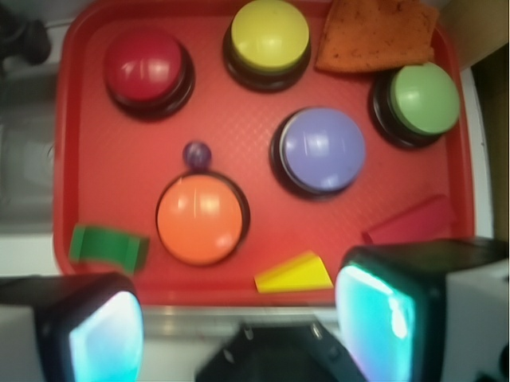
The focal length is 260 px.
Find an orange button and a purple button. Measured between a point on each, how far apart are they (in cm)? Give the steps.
Orange button: at (199, 218), depth ≈ 21.6 cm
Purple button: at (321, 149), depth ≈ 22.1 cm
Offset in the image plane ≈ 11.7 cm
Depth offset = 22.1 - 21.6 = 0.5 cm
Straight-line distance = √(offset in the image plane² + depth offset²) = √(11.7² + 0.5²) = 11.7 cm
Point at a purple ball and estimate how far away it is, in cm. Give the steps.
Position in the image: (197, 155)
Opposite edges: (182, 155), (211, 155)
Span in the image = 211 - 182 = 29 px
True span ≈ 2.5 cm
Depth = focal length · true span / span in the image = 260 · 2.5 / 29 = 22.4 cm
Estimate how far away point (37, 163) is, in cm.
24.7
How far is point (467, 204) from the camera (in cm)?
24.9
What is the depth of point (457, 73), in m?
0.257
